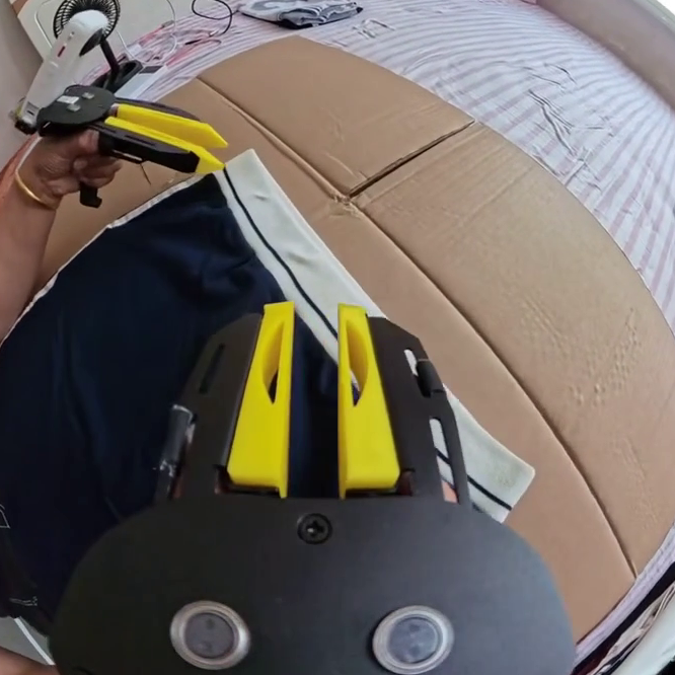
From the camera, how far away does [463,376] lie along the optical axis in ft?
0.96

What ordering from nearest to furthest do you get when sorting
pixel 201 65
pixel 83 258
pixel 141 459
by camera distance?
pixel 141 459 → pixel 83 258 → pixel 201 65

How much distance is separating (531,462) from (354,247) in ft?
1.07

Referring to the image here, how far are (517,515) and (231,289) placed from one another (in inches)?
16.36

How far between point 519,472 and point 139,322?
478mm

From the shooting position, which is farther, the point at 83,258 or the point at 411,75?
the point at 411,75

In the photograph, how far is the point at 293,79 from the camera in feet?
1.45

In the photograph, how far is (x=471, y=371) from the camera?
29.2 centimetres

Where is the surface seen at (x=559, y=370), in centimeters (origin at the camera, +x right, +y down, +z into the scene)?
(26.6, 4.5, 28.4)

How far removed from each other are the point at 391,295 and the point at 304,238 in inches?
4.77

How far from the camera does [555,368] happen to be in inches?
11.22

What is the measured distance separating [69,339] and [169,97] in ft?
2.08

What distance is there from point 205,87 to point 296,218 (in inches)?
21.19

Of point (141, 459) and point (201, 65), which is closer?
point (141, 459)

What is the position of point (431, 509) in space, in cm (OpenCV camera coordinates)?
(2.0, 3.6, 5.2)

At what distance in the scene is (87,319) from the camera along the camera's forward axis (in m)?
0.32

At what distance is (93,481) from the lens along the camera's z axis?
0.26m

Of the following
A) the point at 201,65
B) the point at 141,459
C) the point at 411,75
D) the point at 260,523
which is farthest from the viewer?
the point at 201,65

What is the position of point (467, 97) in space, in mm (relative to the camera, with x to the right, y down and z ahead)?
(288, -489, 430)

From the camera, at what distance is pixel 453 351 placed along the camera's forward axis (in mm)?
298

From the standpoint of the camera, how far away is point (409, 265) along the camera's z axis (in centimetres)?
32.5

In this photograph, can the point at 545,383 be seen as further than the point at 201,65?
No

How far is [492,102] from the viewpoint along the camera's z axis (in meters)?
0.45
